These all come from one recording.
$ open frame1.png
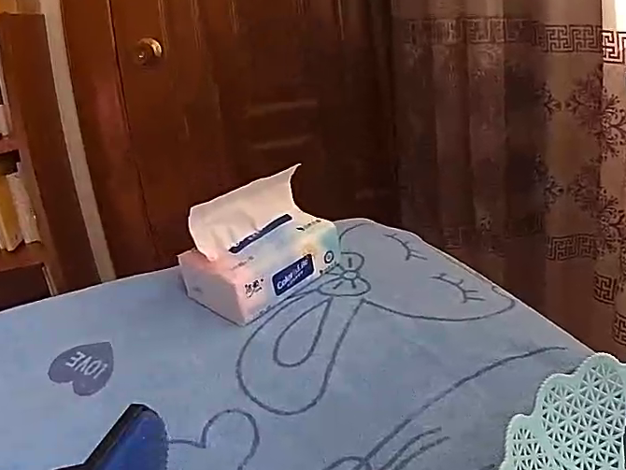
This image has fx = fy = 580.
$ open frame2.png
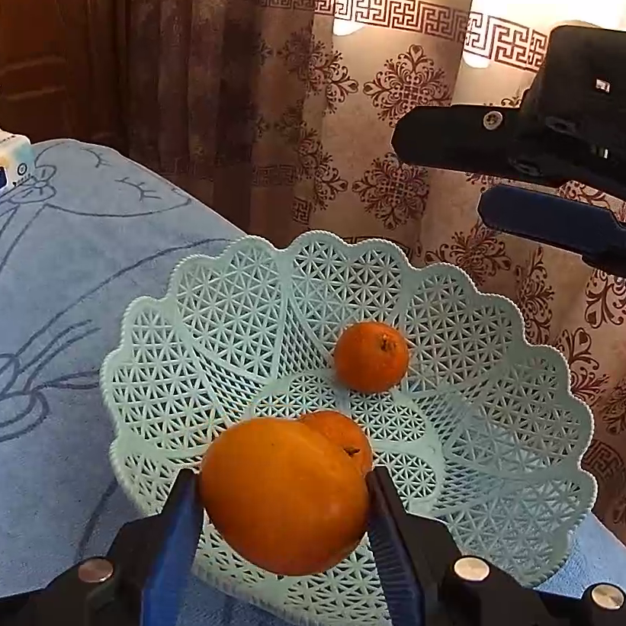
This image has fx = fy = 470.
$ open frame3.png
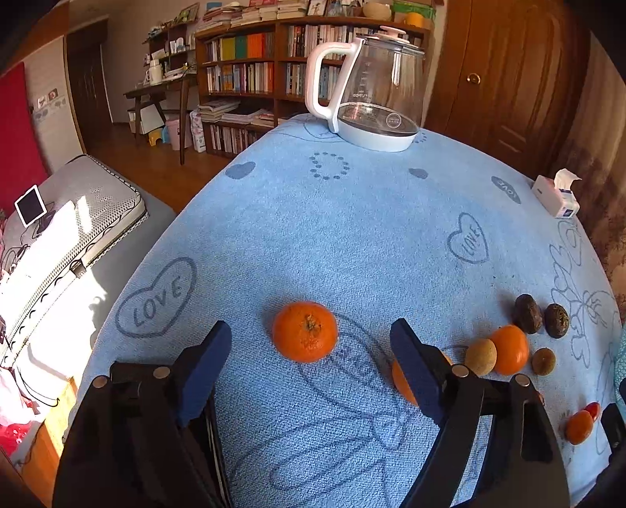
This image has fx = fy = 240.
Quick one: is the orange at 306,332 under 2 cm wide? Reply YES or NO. NO.
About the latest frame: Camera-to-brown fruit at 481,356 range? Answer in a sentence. The camera is 12.6 cm from the brown fruit at 481,356.
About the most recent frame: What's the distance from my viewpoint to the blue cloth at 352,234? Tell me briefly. 21.3 cm, roughly.
